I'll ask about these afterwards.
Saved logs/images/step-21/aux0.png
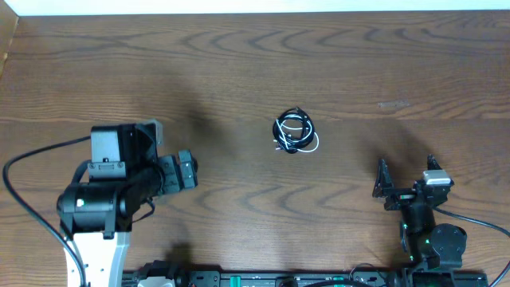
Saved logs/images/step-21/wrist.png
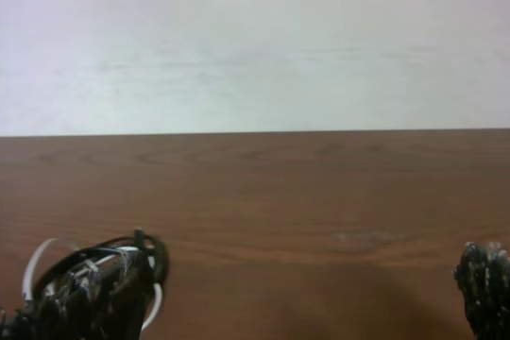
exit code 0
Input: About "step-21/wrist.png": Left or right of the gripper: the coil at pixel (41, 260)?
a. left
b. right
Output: a
